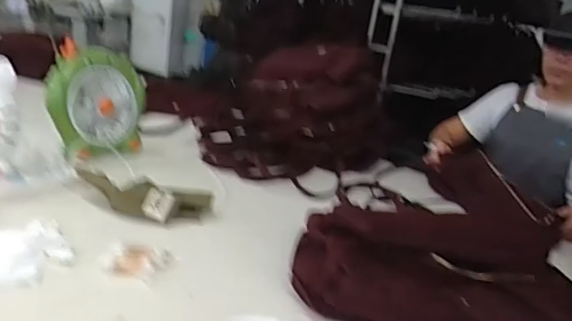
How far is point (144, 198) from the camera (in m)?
0.969
